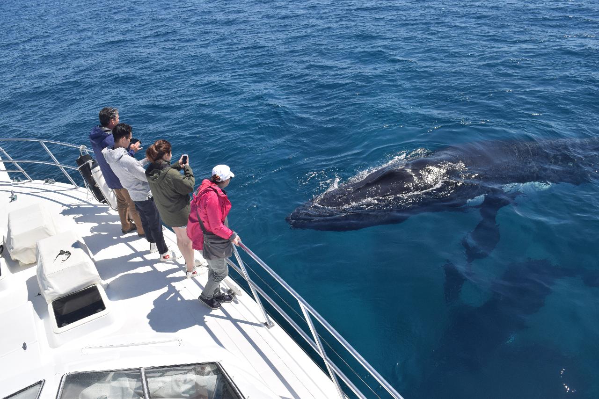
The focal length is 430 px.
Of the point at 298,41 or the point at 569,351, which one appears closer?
the point at 569,351

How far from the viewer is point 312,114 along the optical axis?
18031mm

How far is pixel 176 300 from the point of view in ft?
25.0

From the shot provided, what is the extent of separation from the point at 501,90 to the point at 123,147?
655 inches

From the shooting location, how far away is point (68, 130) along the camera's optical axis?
1961 cm

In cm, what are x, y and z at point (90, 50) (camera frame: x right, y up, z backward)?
(-1456, 1041, -2997)

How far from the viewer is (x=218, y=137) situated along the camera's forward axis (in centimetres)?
1714

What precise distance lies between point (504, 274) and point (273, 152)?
8813 mm

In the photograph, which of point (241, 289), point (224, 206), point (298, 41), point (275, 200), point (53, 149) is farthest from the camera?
point (298, 41)

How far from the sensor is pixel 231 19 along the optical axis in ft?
106

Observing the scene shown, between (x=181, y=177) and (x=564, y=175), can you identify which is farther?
(x=564, y=175)

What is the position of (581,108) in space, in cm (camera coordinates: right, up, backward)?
(1109, 359, -1691)

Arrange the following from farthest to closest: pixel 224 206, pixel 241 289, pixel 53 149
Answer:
pixel 53 149 > pixel 241 289 > pixel 224 206

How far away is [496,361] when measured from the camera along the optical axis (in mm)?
7770

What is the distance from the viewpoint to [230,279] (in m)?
8.11

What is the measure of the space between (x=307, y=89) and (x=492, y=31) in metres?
12.1

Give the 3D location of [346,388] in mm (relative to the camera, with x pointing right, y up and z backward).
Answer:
(753, -3052, -6957)

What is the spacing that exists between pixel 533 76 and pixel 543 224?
1097cm

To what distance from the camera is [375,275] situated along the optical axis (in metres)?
9.94

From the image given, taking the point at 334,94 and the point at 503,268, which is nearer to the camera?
the point at 503,268

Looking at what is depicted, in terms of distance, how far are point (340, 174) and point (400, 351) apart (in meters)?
6.79

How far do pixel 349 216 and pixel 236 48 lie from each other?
18391 millimetres

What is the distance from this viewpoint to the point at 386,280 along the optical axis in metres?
9.79
